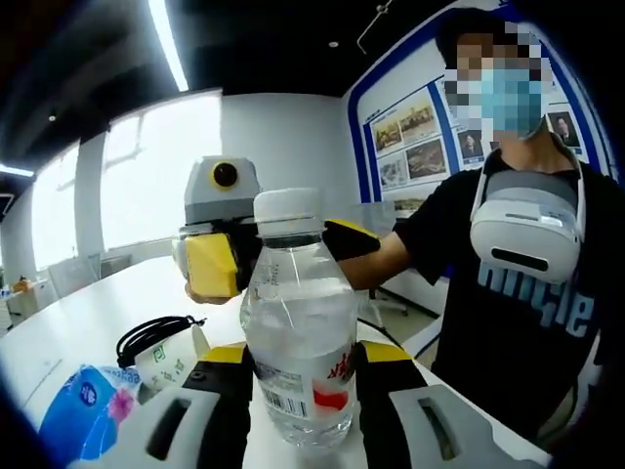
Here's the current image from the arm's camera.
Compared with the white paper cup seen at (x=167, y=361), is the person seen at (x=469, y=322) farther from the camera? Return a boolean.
true
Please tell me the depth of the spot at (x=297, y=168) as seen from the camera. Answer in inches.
89.6
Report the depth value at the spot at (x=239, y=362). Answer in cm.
8.4
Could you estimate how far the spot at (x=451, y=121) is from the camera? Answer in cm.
97.6
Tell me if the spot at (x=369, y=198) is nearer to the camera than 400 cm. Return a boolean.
true
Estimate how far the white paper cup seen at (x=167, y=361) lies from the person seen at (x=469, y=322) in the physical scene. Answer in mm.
442
